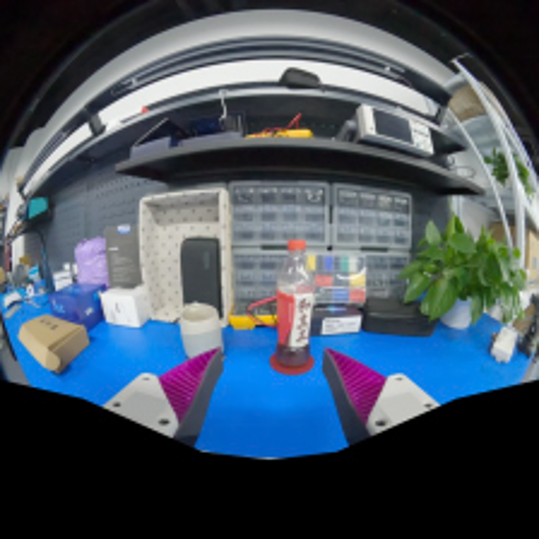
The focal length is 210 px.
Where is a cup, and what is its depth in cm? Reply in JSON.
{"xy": [200, 330], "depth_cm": 33.5}
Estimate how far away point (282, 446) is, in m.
0.191
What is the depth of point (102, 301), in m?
0.456
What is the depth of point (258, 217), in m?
0.566
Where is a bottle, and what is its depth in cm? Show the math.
Position in the image: (294, 282)
Endpoints: (277, 305), (311, 306)
Apparent size = sqrt((311 - 277)^2 + (306 - 305)^2) = 34 px
Physical size ≈ 5.5 cm
Distance = focal length * physical size / apparent size = 210 * 5.5 / 34 = 34.0 cm
